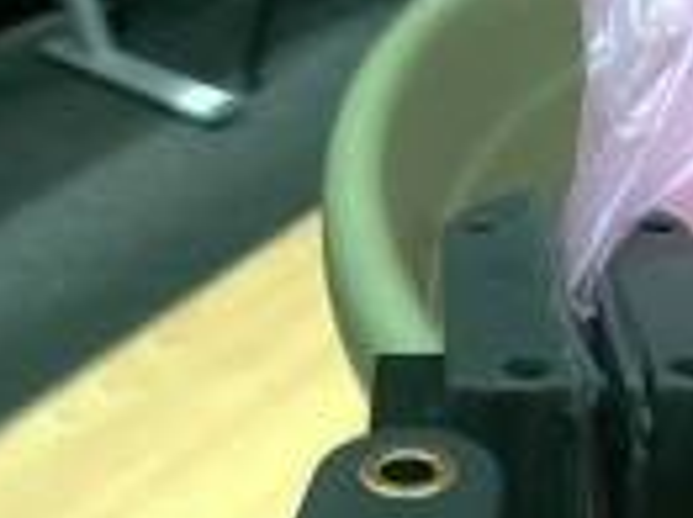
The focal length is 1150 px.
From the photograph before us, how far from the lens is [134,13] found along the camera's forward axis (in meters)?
2.321

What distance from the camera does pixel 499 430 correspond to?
0.270 feet

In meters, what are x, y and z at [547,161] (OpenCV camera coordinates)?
(0.040, -0.019, 0.226)

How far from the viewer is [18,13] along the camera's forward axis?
2251 millimetres

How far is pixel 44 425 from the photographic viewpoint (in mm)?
432

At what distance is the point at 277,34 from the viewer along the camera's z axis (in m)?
2.164

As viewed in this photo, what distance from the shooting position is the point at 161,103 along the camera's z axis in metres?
1.989

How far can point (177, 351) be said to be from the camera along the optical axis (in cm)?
45.2

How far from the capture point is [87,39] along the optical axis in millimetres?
2121

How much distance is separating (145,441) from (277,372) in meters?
0.053

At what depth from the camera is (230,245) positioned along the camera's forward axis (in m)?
1.657

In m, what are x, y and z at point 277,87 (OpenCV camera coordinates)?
(-0.112, -0.295, 2.007)

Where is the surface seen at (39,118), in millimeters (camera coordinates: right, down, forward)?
(-521, -241, 2050)
